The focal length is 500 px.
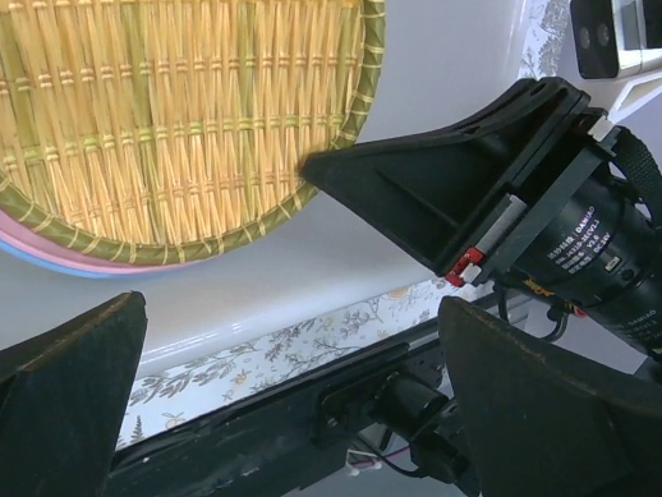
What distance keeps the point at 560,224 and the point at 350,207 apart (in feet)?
0.314

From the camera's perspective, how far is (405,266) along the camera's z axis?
0.967ft

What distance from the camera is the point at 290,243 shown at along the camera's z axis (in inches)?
11.23

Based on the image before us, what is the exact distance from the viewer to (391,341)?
0.540 m

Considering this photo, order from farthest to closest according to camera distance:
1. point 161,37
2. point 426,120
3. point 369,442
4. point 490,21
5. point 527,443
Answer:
point 369,442 → point 426,120 → point 490,21 → point 161,37 → point 527,443

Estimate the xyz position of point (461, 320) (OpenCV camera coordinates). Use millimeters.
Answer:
(34, 18, 132)

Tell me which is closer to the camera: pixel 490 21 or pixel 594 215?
pixel 594 215

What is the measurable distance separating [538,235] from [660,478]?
182 mm

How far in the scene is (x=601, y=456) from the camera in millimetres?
73

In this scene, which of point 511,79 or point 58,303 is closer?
point 58,303

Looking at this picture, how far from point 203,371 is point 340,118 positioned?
0.736 ft

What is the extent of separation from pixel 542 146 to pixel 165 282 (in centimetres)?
18.0

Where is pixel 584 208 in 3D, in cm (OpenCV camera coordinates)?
(11.2, -1.8, 22.9)

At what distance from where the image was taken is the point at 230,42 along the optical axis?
0.711 feet

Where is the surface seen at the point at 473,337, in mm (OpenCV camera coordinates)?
(34, 21, 123)

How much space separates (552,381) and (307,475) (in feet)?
1.577

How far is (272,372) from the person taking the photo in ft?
1.414

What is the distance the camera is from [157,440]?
37.4 centimetres

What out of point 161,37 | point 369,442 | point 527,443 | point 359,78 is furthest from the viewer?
point 369,442

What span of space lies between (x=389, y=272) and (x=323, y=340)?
0.643 ft

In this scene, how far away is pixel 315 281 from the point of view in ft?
0.845

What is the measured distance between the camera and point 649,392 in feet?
0.262

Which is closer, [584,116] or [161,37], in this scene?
[161,37]
